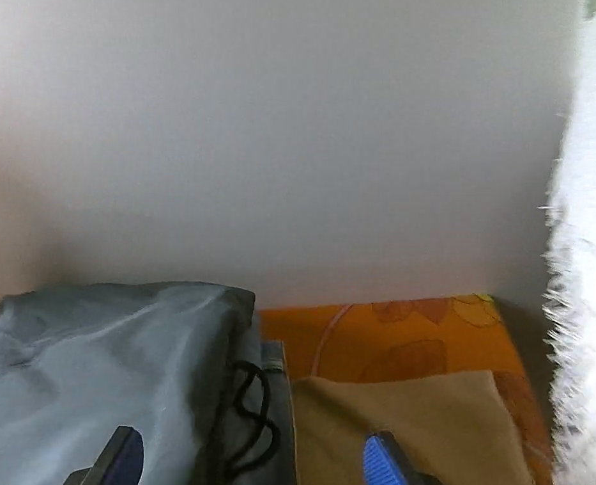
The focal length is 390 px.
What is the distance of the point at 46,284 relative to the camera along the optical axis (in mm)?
312

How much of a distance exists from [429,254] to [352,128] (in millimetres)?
125

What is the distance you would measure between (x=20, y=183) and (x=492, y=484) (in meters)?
0.407

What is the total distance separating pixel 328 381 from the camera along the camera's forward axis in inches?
10.54

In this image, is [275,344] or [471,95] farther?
[275,344]

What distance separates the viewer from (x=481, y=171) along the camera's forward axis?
0.269 m

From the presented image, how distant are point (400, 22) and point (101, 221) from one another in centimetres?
26.1

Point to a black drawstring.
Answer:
(264, 421)

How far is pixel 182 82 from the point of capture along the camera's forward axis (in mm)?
235

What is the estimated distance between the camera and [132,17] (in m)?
0.206

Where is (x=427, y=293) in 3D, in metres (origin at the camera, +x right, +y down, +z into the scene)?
(0.116, 0.041, 0.338)

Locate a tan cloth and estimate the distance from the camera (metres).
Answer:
[450,437], 0.221 metres

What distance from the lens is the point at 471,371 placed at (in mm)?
266

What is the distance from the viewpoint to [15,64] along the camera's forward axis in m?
0.208

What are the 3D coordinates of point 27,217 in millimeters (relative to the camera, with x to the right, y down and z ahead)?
(-224, -32, 275)

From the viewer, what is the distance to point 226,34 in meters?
0.219

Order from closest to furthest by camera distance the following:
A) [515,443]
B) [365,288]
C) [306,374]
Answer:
1. [515,443]
2. [306,374]
3. [365,288]

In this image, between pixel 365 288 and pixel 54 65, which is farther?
pixel 365 288

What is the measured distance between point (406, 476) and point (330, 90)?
222 millimetres
